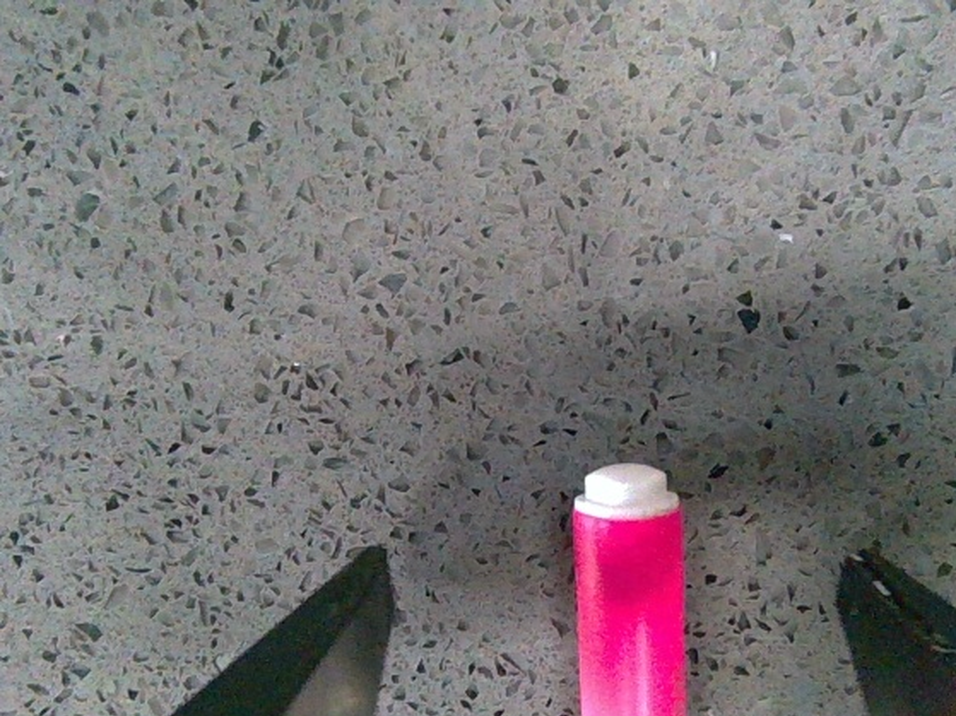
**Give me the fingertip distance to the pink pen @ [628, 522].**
0.5 in.

